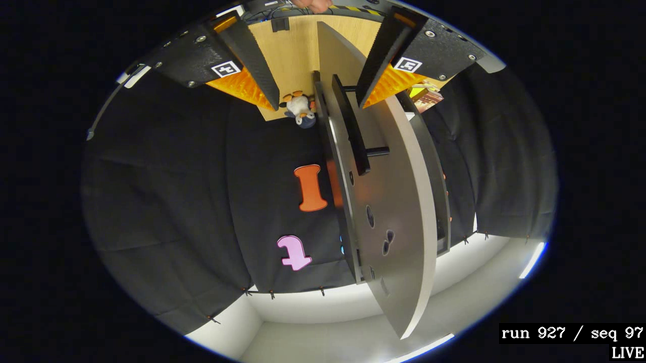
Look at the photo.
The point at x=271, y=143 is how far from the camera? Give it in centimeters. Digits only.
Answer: 96.6
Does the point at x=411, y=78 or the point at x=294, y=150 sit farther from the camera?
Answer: point at x=294, y=150
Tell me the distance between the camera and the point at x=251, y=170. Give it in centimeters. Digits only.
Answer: 94.3
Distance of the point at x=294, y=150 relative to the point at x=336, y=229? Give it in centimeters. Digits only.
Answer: 57.9
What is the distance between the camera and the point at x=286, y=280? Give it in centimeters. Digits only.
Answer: 86.7
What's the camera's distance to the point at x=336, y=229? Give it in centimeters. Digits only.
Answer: 89.9
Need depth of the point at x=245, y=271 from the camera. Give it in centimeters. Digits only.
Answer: 86.9
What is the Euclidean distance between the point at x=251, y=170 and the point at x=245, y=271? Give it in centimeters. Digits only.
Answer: 81.0
